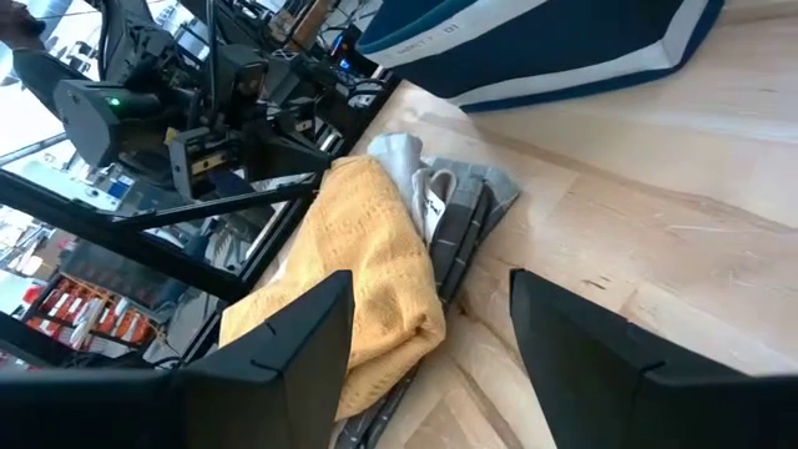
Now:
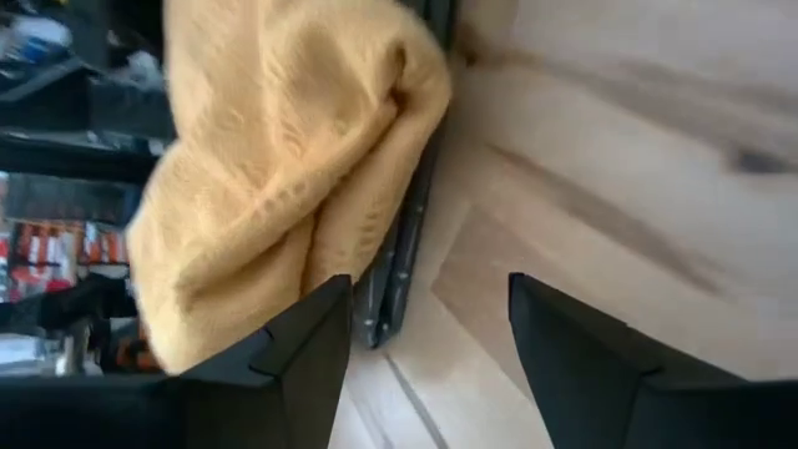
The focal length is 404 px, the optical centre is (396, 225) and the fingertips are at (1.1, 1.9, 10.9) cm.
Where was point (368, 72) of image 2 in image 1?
[407, 317]
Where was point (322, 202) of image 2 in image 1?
[359, 364]
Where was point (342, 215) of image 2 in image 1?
[366, 373]
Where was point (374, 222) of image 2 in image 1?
[382, 385]
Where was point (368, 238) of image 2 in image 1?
[375, 392]
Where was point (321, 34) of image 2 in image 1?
[391, 288]
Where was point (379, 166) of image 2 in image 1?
[395, 357]
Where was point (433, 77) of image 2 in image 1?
[437, 329]
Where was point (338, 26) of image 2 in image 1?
[400, 290]
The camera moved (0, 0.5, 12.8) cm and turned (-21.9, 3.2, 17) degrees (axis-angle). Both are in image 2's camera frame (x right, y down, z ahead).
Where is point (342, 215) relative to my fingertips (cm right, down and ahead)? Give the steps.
Same point in image 1: (366, 373)
Lens distortion: small
With the camera's turn undone = (366, 373) rotated by (21.9, -3.2, -17) degrees = (366, 220)
Shift in x = 366 - 342 = 24 px
Pixels from centre = 366 - 396 = -30 px
Depth = (focal length · move right - pixels from centre · move ahead) / shift = (404 · 0 - (-30) · 12.8) / 24 = (0 - (-384)) / 24 = 384 / 24 = 16.0 cm
Right of the camera = (x - centre x) · depth / focal length = (342 - 396) · 16.0 / 404 = -2.1 cm
Down from the camera = (y - centre y) · depth / focal length = (215 - 225) · 16.0 / 404 = -0.4 cm
Offset = (right, down, depth) - fingertips = (-2.1, -0.4, 16.0) - (1.1, 1.9, 10.9) = (-3.2, -2.3, 5.1) cm
Between the fingers? no
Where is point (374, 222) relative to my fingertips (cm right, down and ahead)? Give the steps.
Same point in image 1: (382, 385)
Lens distortion: small
With the camera's turn undone = (382, 385) rotated by (21.9, -3.2, -17) degrees = (383, 226)
Shift in x = 383 - 374 = 9 px, too small to triangulate
Estimated depth ≈ 16.8 cm
Right of the camera = (x - centre x) · depth / focal length = (374 - 396) · 16.8 / 404 = -0.9 cm
Down from the camera = (y - centre y) · depth / focal length = (222 - 225) · 16.8 / 404 = -0.1 cm
Offset = (right, down, depth) - fingertips = (-0.9, -0.1, 16.8) - (1.1, 1.9, 10.9) = (-2.0, -2.0, 5.9) cm
Between the fingers? no
